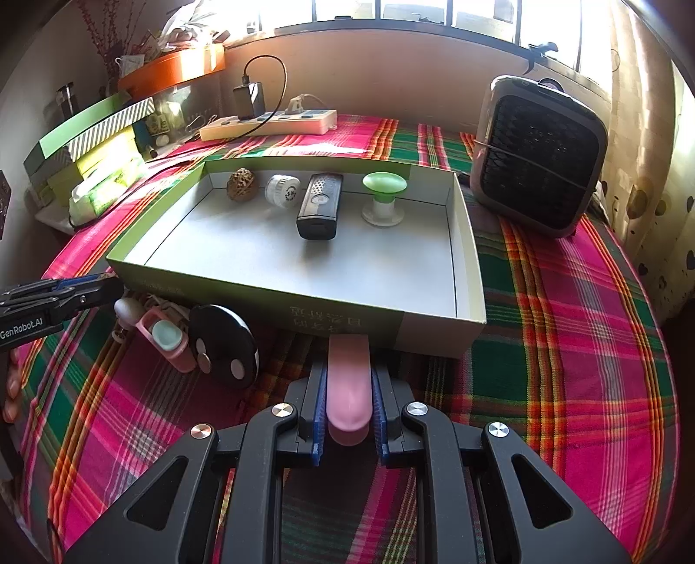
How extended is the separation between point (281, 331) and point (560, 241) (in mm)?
258

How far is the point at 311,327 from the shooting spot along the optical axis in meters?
0.130

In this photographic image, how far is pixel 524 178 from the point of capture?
16.9cm

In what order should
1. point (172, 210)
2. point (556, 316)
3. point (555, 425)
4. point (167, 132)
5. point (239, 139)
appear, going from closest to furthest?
point (555, 425) < point (556, 316) < point (172, 210) < point (239, 139) < point (167, 132)

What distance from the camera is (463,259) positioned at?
0.147 meters

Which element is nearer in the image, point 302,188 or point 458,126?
point 302,188

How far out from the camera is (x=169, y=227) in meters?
0.196

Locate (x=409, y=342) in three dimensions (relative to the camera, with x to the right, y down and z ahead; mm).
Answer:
(30, 24, 122)

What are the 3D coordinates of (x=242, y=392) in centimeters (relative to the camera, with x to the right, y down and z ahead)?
(-5.1, 5.0, 11.9)

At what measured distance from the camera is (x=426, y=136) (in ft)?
1.162

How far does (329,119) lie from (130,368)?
0.411 metres

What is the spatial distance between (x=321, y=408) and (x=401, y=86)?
56.5 cm

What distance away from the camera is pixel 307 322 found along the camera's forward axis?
0.413 feet

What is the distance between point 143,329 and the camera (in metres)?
0.116

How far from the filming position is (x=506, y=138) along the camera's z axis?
0.159 meters

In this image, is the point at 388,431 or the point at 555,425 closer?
the point at 388,431

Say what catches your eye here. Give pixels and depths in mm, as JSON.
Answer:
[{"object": "pale cap", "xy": [170, 341], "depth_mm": 111}, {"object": "box", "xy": [261, 291], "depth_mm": 114}, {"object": "small fan", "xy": [539, 156], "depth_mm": 149}, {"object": "black disc", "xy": [226, 343], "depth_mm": 111}, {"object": "green-topped knob", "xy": [385, 191], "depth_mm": 173}, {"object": "white jar", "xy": [282, 191], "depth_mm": 193}]

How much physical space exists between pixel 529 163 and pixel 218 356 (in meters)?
0.250
